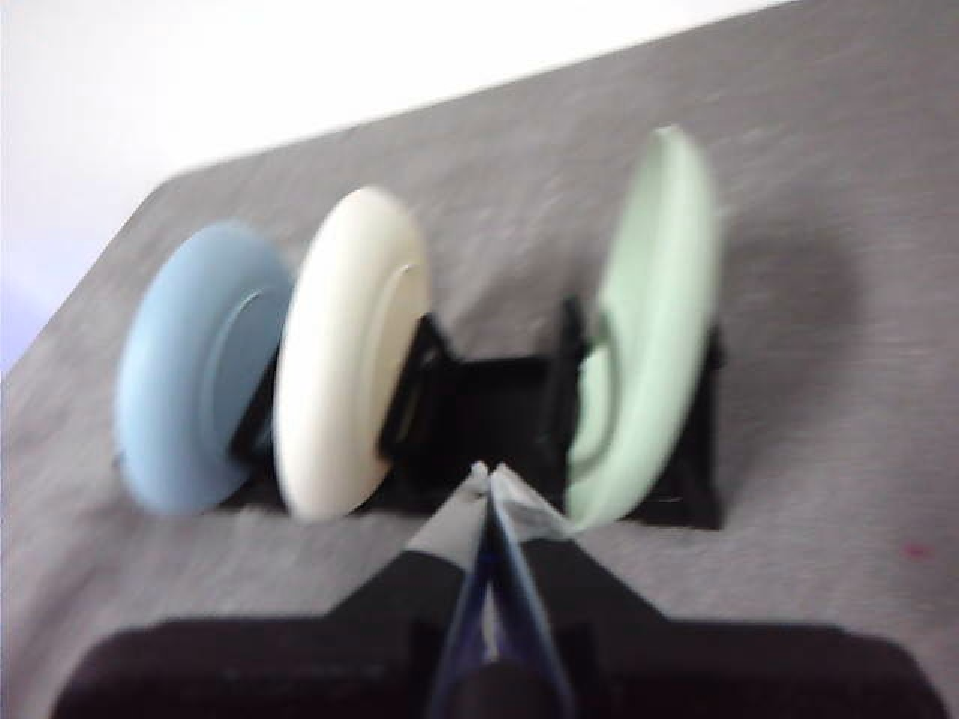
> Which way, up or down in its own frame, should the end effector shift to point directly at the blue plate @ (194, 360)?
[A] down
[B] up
A
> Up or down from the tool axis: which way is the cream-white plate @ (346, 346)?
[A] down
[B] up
A
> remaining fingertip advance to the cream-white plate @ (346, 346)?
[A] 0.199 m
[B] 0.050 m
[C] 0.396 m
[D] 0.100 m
A
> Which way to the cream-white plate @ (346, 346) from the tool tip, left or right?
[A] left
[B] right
A
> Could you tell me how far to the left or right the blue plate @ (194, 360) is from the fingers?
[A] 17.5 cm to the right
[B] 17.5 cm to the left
B
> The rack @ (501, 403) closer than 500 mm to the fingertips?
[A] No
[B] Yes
B
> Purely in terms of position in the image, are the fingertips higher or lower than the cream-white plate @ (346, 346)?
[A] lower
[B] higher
A
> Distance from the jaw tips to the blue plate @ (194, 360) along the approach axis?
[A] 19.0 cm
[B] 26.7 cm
B
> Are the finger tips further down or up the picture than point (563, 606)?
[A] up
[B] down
A
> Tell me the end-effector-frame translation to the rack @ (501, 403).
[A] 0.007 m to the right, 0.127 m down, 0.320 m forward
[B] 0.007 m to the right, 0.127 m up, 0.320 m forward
A
